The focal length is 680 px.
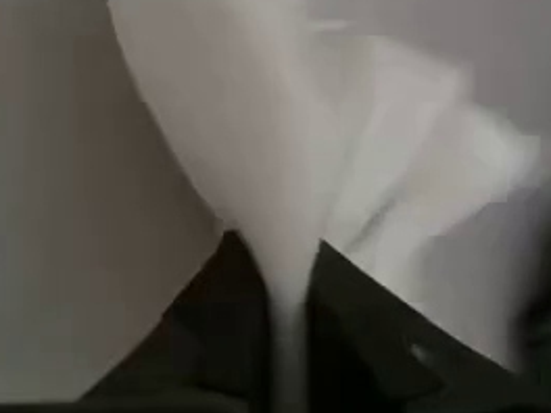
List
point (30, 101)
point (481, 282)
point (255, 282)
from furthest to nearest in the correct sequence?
point (481, 282), point (30, 101), point (255, 282)

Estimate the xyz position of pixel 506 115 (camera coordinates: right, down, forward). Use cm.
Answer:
(12.4, -5.0, 37.6)

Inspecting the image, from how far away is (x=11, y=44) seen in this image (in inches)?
5.80

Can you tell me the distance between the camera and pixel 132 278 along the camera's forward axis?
0.572 feet

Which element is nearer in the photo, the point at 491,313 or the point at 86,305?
the point at 86,305

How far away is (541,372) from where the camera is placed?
1.227 feet

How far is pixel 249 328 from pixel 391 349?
0.01 meters

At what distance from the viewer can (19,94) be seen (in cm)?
14.9

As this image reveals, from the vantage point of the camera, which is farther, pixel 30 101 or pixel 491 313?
pixel 491 313

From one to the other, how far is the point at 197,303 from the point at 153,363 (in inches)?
0.59

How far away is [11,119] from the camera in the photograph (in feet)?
0.48

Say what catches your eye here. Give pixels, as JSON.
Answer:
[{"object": "small whitish cloth", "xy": [249, 124]}]

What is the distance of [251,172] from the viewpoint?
0.355 feet

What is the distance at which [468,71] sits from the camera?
0.34m

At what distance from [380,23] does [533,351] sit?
0.20 metres

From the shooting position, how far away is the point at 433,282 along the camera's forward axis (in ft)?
1.03

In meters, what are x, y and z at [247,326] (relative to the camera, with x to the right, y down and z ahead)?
(-0.003, 0.013, 0.075)

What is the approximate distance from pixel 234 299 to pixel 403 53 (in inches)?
9.16
